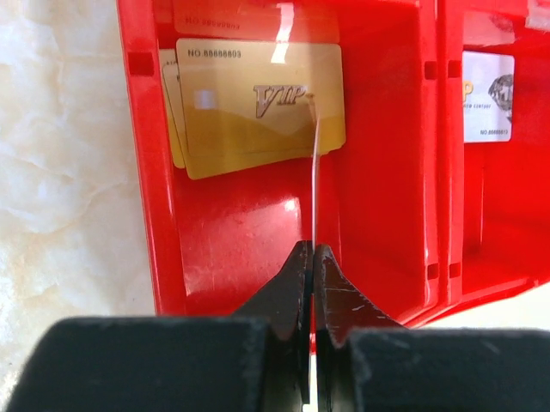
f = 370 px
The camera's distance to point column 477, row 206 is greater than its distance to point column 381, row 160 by 7.9cm.
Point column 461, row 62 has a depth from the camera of 14.9cm.
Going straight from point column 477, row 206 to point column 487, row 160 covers 3.5cm.
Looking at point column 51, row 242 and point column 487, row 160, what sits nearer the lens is point column 51, row 242.
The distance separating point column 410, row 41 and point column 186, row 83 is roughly 10.0cm.
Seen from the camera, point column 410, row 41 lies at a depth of 15.1cm.
